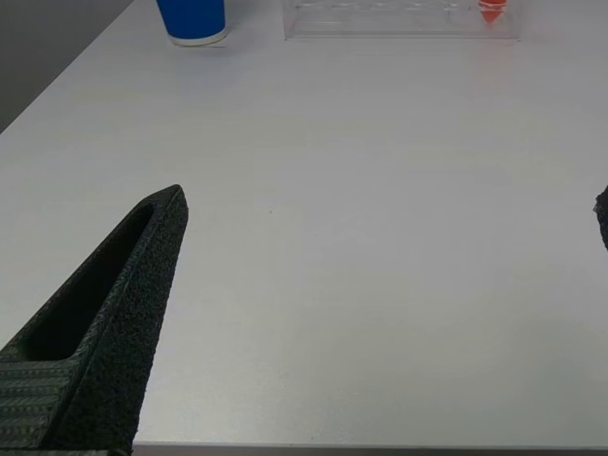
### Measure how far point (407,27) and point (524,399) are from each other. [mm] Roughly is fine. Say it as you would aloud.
four hundred nineteen millimetres

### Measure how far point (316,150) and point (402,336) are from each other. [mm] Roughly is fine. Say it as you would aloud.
one hundred seventy millimetres

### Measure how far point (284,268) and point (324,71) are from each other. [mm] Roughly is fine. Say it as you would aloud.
two hundred forty-four millimetres

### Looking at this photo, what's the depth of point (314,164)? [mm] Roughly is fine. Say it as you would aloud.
three hundred sixty-four millimetres

